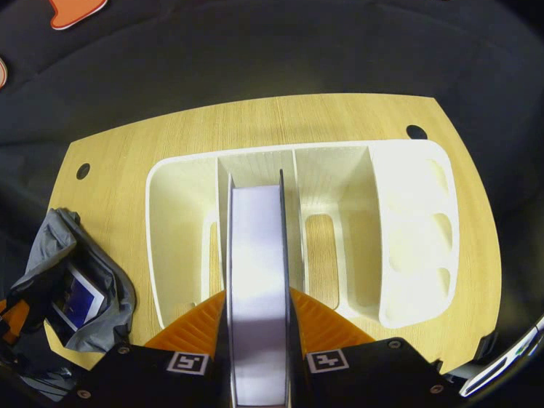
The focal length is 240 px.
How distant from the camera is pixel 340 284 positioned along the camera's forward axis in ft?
1.11

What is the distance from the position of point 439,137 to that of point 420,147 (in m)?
0.32

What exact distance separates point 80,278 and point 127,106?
477 mm

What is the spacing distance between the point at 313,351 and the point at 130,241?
0.46 m

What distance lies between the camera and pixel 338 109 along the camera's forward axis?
471 mm

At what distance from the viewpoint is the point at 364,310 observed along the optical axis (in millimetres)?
252

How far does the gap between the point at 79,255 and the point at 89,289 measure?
9.7 centimetres

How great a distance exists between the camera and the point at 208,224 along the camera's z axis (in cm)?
40.0

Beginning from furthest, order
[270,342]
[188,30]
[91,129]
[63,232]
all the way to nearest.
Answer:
[91,129] → [63,232] → [188,30] → [270,342]

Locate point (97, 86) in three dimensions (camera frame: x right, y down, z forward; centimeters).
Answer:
(-38.2, -29.8, 35.0)

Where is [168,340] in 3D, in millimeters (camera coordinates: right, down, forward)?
(-44, 69, 79)

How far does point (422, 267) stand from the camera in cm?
20.2

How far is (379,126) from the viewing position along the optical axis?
443 mm

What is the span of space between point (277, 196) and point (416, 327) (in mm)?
388

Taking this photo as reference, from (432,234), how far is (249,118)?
440mm

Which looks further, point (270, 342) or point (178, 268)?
point (178, 268)

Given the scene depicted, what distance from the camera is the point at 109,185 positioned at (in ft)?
1.56

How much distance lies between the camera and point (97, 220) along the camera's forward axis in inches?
17.53

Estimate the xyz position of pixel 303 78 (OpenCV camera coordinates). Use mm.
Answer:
(75, -306, 440)

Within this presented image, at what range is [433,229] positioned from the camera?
21.0 cm

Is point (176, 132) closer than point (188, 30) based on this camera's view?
No

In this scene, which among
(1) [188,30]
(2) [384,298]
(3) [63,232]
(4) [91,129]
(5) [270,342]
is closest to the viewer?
(5) [270,342]

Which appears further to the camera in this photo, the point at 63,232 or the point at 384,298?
the point at 63,232
